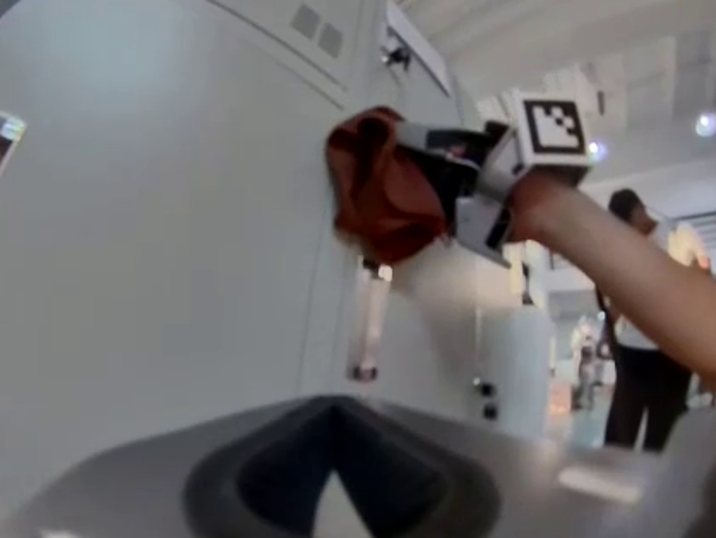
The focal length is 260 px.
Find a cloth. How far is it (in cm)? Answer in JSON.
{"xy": [389, 209], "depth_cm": 21.0}
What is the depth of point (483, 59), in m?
1.12
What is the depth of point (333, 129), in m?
0.22
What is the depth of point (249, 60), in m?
0.17
